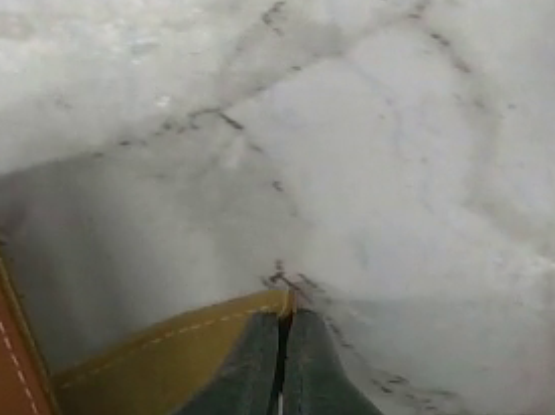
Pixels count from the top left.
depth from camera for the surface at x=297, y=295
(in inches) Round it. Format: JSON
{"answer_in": 6}
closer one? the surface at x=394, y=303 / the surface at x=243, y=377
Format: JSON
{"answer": "surface at x=243, y=377"}
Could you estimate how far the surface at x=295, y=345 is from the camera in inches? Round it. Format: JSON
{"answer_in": 5}
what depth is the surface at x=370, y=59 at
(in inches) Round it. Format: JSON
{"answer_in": 6}
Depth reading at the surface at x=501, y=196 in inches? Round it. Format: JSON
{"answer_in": 6}
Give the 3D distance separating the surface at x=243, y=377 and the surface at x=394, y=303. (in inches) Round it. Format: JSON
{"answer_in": 2}
